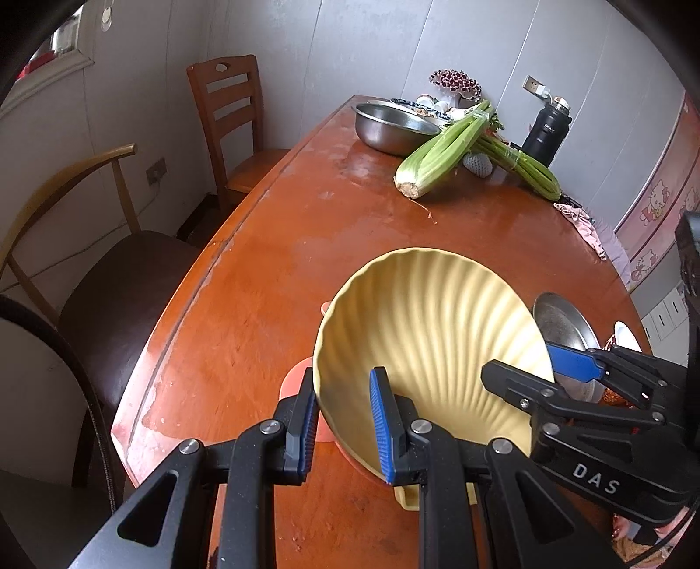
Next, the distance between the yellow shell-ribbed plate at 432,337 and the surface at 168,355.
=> about 17.1 centimetres
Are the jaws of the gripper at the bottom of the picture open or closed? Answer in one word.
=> Open
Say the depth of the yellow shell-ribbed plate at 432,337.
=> about 14.8 centimetres
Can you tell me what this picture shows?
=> Black robot grippers with blue pads are at work over a reddish-brown wooden table, with a yellow ribbed dish in front and a metal bowl, celery and a black bottle toward the back.
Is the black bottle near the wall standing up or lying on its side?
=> Standing upright
